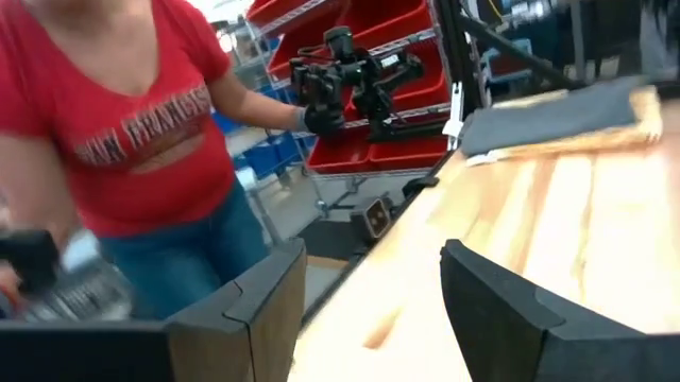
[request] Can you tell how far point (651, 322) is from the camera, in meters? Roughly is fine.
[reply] 0.24 m
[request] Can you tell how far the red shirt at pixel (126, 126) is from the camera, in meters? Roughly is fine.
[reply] 0.57 m
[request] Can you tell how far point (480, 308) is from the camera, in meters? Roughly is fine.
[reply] 0.08 m
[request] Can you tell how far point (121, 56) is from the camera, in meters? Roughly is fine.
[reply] 0.55 m
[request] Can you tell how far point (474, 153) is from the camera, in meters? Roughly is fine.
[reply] 0.61 m
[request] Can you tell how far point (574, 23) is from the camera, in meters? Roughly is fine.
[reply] 2.24 m
